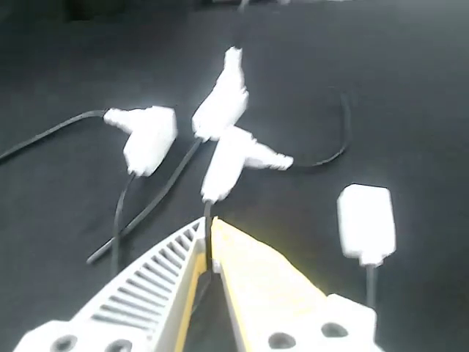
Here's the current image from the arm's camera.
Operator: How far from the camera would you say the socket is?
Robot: 23.1 centimetres
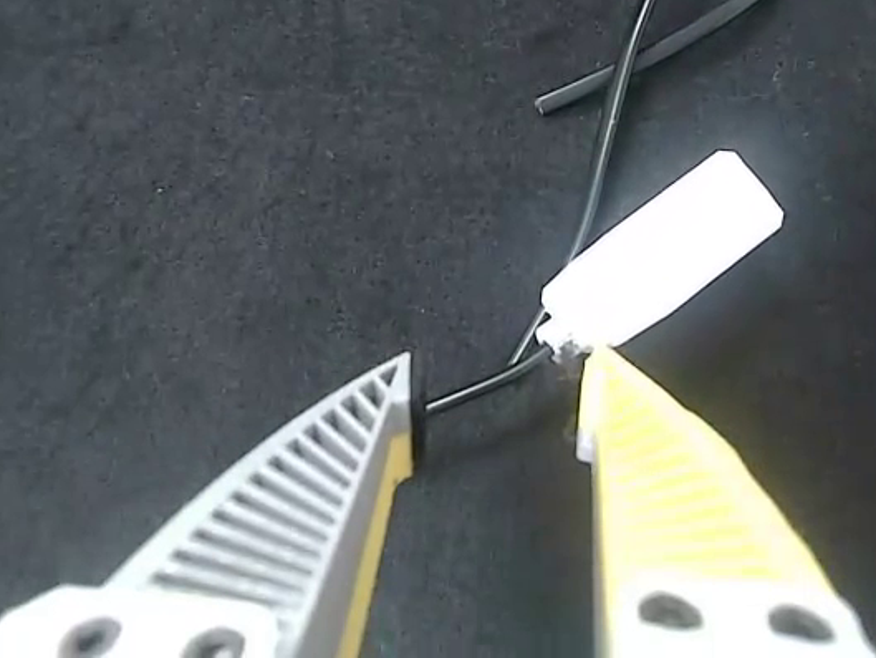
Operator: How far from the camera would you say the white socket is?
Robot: 15.8 centimetres
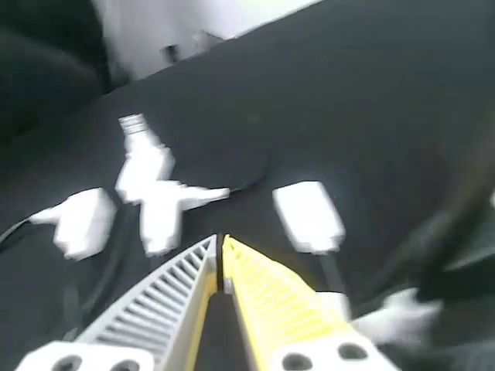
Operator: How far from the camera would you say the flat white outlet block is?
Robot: 24.7 centimetres
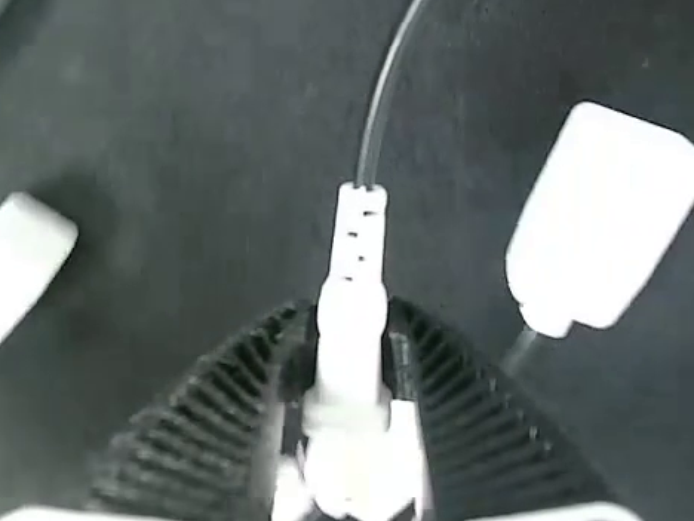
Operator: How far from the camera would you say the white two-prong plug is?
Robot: 13.3 centimetres
